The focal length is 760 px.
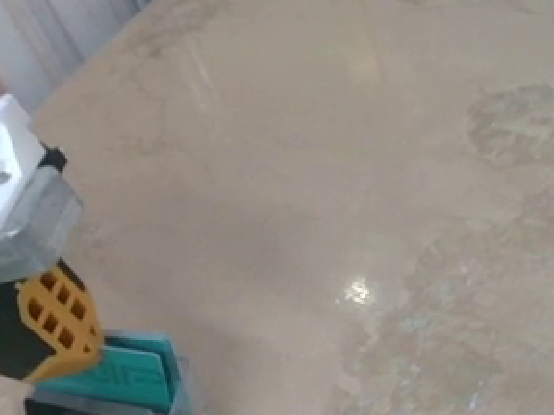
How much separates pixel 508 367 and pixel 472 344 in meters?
0.02

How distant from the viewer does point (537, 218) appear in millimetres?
479

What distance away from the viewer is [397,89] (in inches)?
24.34

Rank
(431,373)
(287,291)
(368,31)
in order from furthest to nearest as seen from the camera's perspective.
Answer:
1. (368,31)
2. (287,291)
3. (431,373)

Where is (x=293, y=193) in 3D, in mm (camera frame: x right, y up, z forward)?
(11, 10, 568)

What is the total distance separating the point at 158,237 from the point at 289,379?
0.18m

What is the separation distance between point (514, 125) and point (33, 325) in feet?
1.17

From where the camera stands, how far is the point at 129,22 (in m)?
0.87

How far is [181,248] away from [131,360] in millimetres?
180

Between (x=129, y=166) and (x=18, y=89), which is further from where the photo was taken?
(x=18, y=89)

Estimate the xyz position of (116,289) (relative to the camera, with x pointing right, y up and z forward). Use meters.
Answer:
(-0.120, -0.061, 0.553)

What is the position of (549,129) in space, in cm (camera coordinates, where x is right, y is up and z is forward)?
(17.8, 5.0, 53.2)

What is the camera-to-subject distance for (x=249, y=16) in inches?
30.98

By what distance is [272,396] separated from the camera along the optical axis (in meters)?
0.44

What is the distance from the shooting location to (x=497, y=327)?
0.43 meters

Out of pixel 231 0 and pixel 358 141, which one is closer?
pixel 358 141

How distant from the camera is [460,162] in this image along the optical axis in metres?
0.54

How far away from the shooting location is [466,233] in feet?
1.60

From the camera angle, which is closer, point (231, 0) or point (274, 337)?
point (274, 337)

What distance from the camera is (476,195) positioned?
1.667ft

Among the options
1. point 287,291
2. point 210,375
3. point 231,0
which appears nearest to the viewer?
point 210,375

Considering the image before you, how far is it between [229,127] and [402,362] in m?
0.29

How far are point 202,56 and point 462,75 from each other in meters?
0.27
